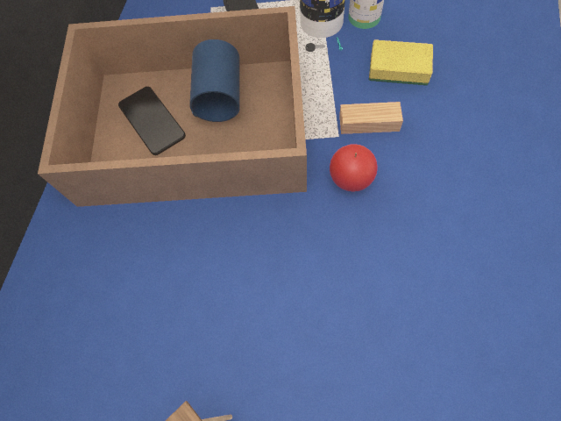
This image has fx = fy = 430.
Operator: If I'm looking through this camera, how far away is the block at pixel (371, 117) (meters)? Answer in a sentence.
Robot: Seen from the camera, the block at pixel (371, 117) lies at a depth of 0.751 m.
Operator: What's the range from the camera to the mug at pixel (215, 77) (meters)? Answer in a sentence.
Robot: Along the camera's viewing axis, the mug at pixel (215, 77) is 0.719 m out.
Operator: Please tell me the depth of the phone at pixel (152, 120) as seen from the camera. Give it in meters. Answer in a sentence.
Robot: Along the camera's viewing axis, the phone at pixel (152, 120) is 0.804 m out.
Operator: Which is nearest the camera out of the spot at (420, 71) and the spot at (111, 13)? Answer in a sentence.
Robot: Between the spot at (420, 71) and the spot at (111, 13), the one more in the foreground is the spot at (420, 71).
